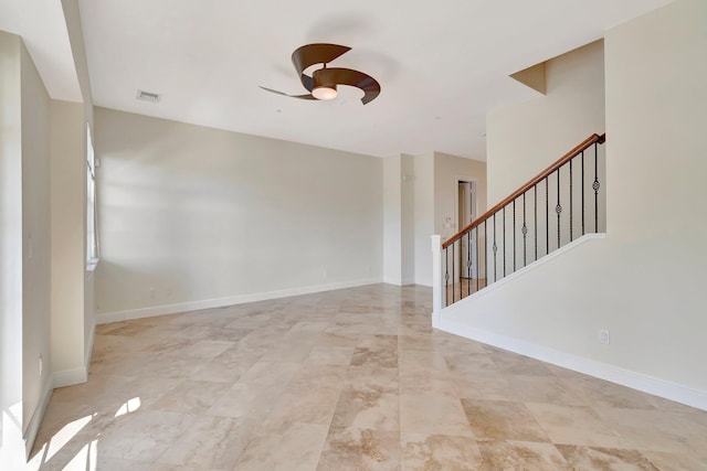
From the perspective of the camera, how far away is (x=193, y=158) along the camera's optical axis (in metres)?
4.91

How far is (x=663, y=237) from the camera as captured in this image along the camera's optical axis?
93.9 inches

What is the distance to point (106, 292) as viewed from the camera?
13.9ft

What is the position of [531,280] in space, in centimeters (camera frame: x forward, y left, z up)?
(315, -170, -43)

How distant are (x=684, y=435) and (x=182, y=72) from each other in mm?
4778

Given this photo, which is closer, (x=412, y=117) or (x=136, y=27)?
(x=136, y=27)

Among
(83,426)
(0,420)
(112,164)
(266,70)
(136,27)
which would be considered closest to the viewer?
(0,420)

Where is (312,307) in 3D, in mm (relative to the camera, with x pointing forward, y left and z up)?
(5164, 647, -1122)

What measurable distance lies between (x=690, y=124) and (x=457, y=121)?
2.82 metres

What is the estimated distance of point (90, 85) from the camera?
3412 millimetres

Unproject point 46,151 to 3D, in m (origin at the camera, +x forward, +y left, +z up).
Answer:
(2.43, 2.25, 0.62)

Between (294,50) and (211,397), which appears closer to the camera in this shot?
(211,397)

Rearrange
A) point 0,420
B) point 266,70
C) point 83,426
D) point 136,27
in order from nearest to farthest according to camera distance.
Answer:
point 0,420 → point 83,426 → point 136,27 → point 266,70

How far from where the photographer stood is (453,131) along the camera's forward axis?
5.32 m

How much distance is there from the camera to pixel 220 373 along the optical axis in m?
2.85

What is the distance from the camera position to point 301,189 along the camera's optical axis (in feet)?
19.8

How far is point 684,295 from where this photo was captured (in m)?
2.30

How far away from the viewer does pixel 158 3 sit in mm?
2287

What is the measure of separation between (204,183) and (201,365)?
116 inches

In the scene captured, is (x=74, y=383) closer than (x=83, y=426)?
No

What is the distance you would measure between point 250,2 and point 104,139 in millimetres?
3159

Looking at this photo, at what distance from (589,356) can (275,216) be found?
467 cm

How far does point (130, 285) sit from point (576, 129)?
5834 millimetres
